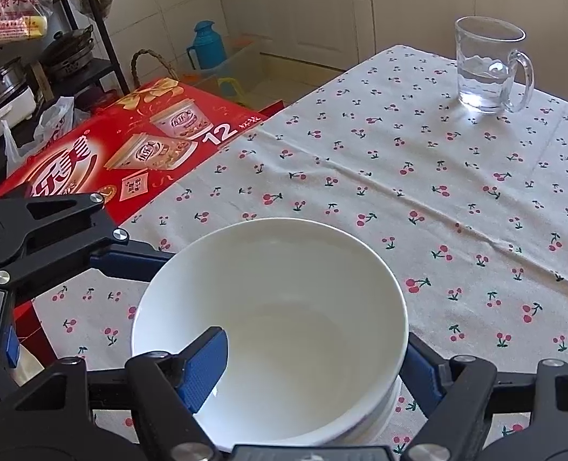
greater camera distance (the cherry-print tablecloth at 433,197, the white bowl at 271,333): The cherry-print tablecloth.
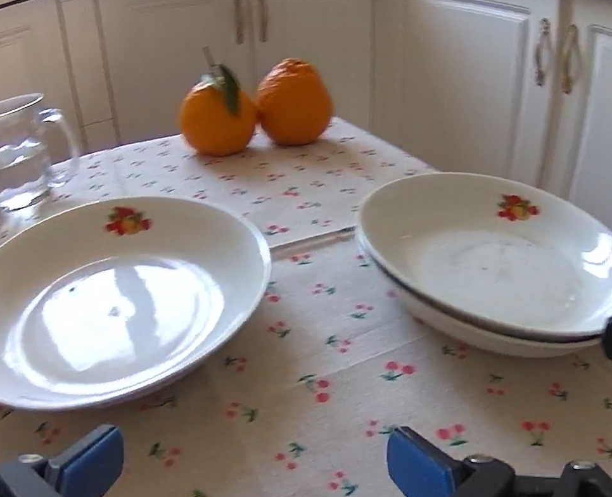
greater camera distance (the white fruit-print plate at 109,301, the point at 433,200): The point at 433,200.
